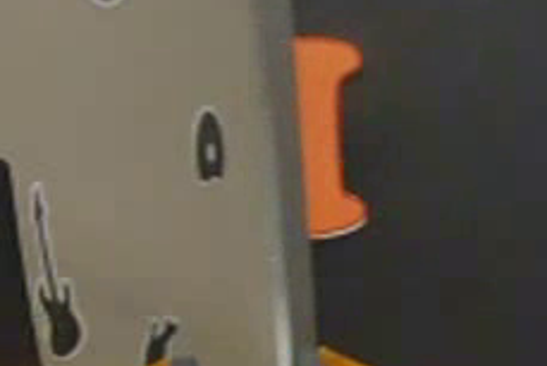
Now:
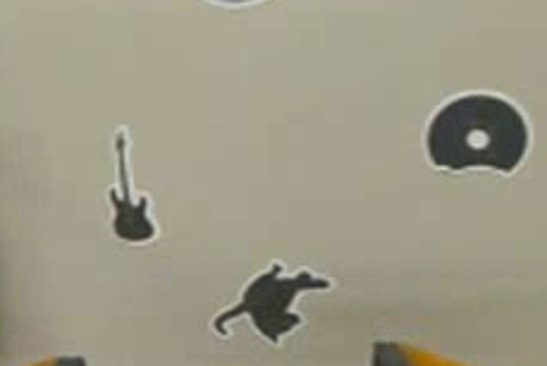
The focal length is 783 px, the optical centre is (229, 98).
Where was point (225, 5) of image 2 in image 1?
moved
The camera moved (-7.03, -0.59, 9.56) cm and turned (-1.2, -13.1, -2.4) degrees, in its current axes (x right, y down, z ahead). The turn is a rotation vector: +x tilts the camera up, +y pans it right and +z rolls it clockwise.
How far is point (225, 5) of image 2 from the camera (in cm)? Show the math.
Match in image 1: it moved, so can't triangulate
Estimated depth ≈ 31.0 cm
